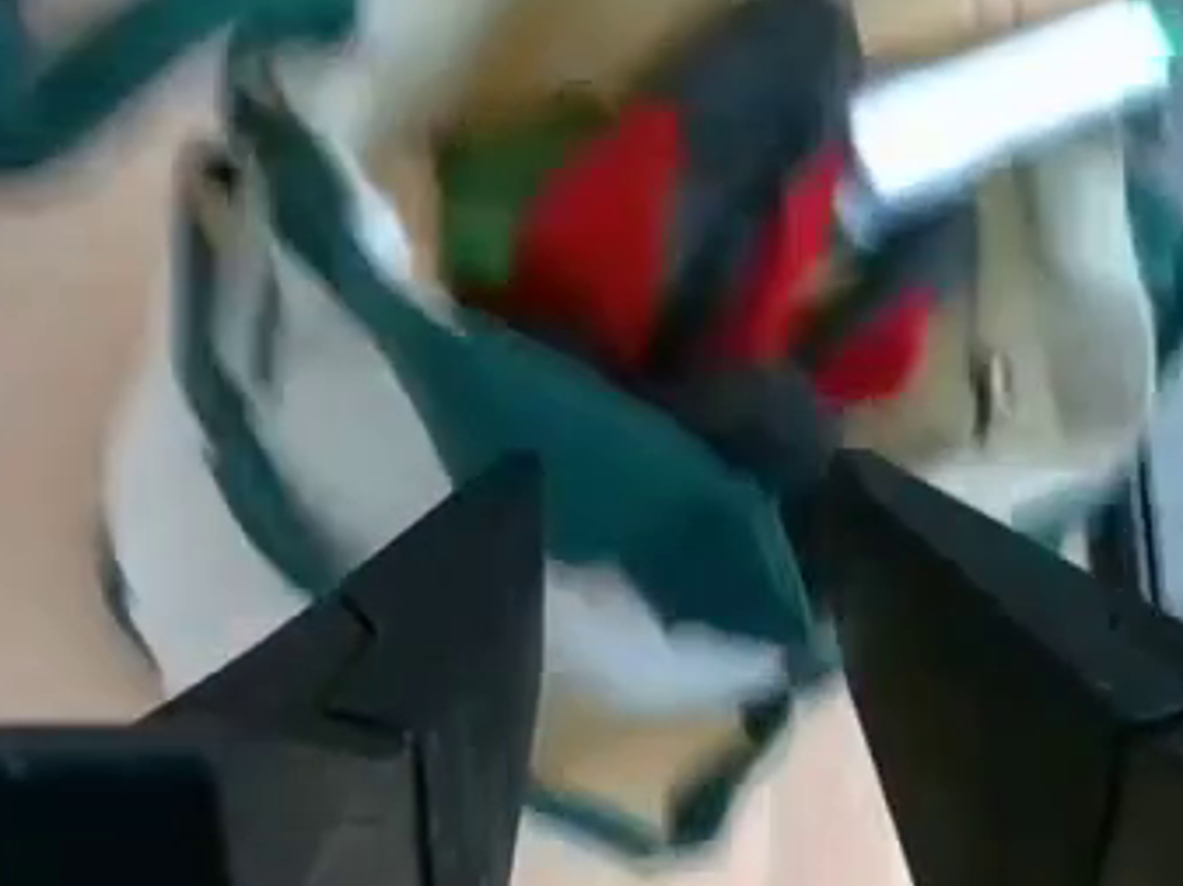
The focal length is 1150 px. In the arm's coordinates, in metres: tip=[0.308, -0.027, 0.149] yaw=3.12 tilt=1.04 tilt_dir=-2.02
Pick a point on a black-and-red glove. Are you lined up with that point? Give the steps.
Black-and-red glove: pixel (666, 222)
Spot straight below the gripper: (162, 741)
Offset right in the image ≈ 0.016 m
Offset up in the image ≈ 0.049 m
Image right, in the arm's axes = (cos(yaw), sin(yaw)) = (cos(3.12), sin(3.12)) = (-1.000, 0.022)
Image up, in the arm's axes = (-sin(yaw), cos(yaw)) = (-0.022, -1.000)
Move = offset right × image right + offset up × image up = 0.016 × (-1.000, 0.022) + 0.049 × (-0.022, -1.000) = (-0.017, -0.049) m
Target = tip + move = (0.308, -0.027) + (-0.017, -0.049) = (0.291, -0.076) m
Length of the move = √((-0.017)² + (-0.049)²) = 0.052 m
Lined up (within 0.02 m)? 0.052 ≥ 0.02, so no
